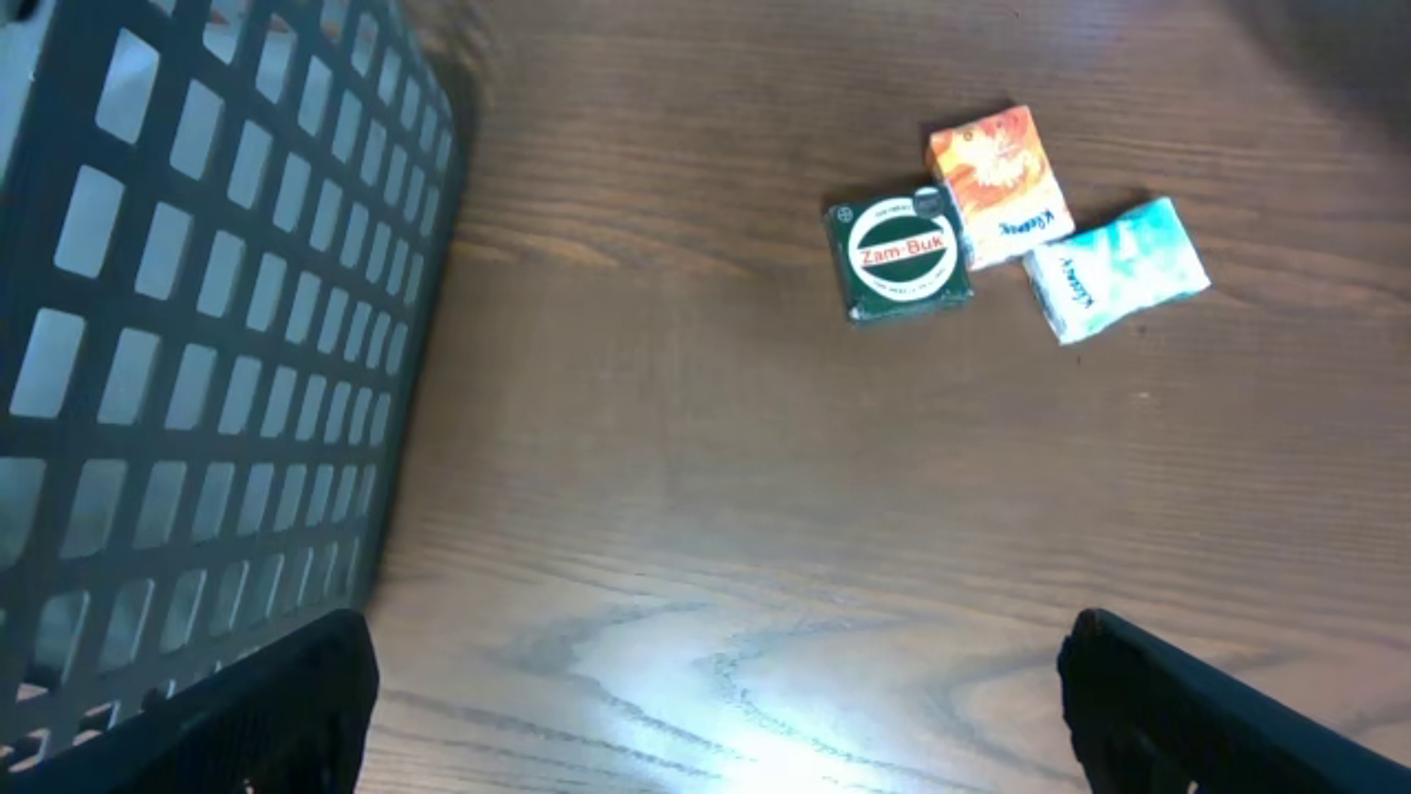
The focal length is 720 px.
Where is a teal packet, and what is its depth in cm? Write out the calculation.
Location: (1118, 267)
Edge pixels: (1042, 301), (1188, 240)
Size in pixels = √((1188 − 1042)² + (301 − 240)²) = 158 px
Actual size ≈ 7.6 cm
Depth = focal length × actual size ÷ size in pixels = 720 × 7.6 ÷ 158 = 34.6 cm
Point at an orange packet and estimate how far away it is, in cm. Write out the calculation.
Location: (986, 155)
Edge pixels: (974, 125), (1024, 252)
Size in pixels = √((1024 − 974)² + (252 − 125)²) = 136 px
Actual size ≈ 7.2 cm
Depth = focal length × actual size ÷ size in pixels = 720 × 7.2 ÷ 136 = 38.1 cm
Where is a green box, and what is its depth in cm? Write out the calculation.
Location: (894, 232)
Edge pixels: (838, 267), (964, 242)
Size in pixels = √((964 − 838)² + (267 − 242)²) = 128 px
Actual size ≈ 6.6 cm
Depth = focal length × actual size ÷ size in pixels = 720 × 6.6 ÷ 128 = 37.1 cm
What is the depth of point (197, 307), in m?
0.208
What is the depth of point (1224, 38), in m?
0.399
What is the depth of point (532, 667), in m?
0.383
